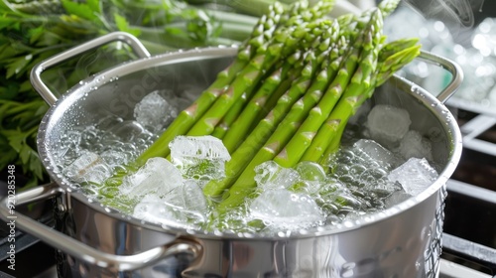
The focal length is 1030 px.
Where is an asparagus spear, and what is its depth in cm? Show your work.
Position in the image: (280, 137)
Edges: (220, 210), (341, 56)
Apparent size = √((341 − 220)² + (210 − 56)²) = 196 px
Physical size ≈ 11.7 cm
Distance from the camera = focal length × physical size ÷ apparent size = 1030 × 11.7 ÷ 196 = 61.5 cm
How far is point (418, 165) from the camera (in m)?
0.584
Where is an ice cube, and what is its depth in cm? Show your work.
Position in the image: (175, 207)
Edges: (133, 212), (206, 204)
Apparent size = √((206 − 133)² + (212 − 204)²) = 73 px
Physical size ≈ 3.9 cm
Distance from the camera = focal length × physical size ÷ apparent size = 1030 × 3.9 ÷ 73 = 55.0 cm
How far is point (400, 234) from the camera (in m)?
0.518
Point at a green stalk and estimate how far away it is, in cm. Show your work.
Position in the image: (347, 93)
Edges: (306, 159), (381, 16)
Apparent size = √((381 − 306)² + (159 − 16)²) = 161 px
Physical size ≈ 9.9 cm
Distance from the camera = focal length × physical size ÷ apparent size = 1030 × 9.9 ÷ 161 = 63.3 cm
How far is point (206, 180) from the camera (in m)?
0.592
